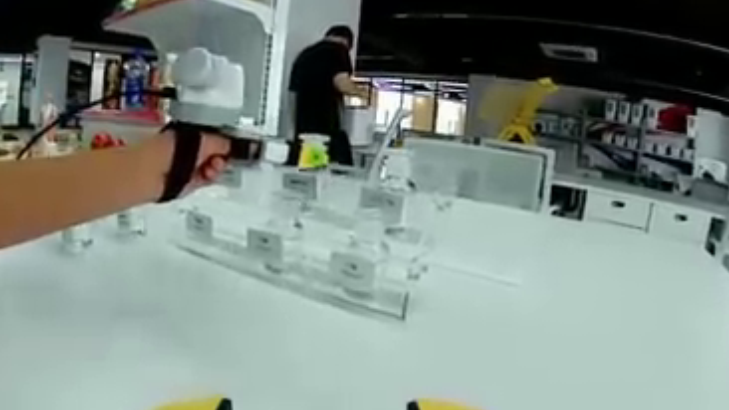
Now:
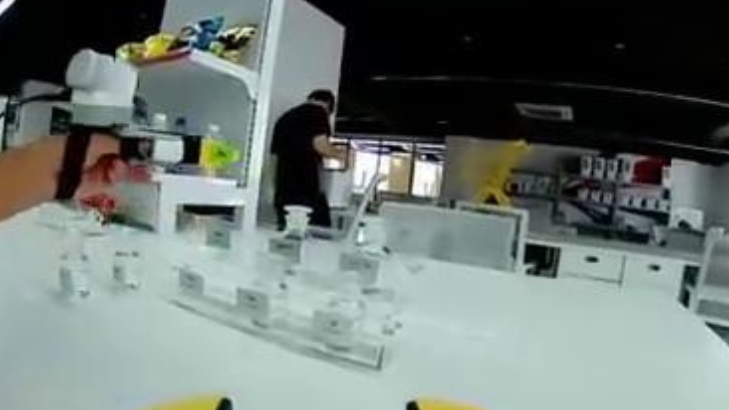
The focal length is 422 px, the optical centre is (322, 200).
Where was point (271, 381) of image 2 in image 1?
[283, 333]
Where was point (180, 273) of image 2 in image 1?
[188, 215]
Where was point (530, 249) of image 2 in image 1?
[556, 191]
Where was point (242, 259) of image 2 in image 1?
[254, 198]
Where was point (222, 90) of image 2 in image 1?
[235, 26]
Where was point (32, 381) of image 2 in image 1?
[23, 343]
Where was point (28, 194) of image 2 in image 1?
moved
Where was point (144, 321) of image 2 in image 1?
[149, 269]
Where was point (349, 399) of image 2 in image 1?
[369, 353]
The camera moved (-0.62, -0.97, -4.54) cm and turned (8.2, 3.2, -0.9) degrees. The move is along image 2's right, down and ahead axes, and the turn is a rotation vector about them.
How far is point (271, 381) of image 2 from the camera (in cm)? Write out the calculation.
Same point in image 1: (283, 333)
Lens distortion: too large to triangulate
Estimated depth ≈ 37.4 cm
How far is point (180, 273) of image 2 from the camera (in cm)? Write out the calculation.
Same point in image 1: (188, 215)
Lens distortion: too large to triangulate
Estimated depth ≈ 56.4 cm
